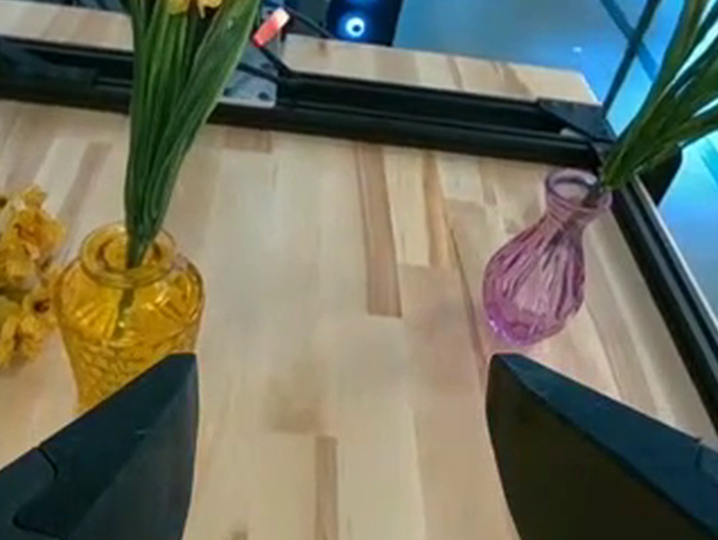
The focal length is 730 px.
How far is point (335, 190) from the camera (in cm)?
56.6
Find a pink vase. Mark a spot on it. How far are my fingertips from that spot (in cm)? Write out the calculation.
Where the fingertips would meet: at (363, 390), depth ≈ 10.9 cm
Pink vase: at (533, 283), depth ≈ 43.5 cm
Forward = object depth - fingertip depth = 43.5 - 10.9 = 32.6 cm
Right of the fingertips ≈ 13.3 cm
Down from the fingertips ≈ -0.8 cm
Straight-line distance = √(forward² + right² + down²) = √(32.6² + 13.3² + (-0.8)²) = 35.2 cm
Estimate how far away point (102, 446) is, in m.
0.074
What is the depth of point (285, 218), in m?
0.535
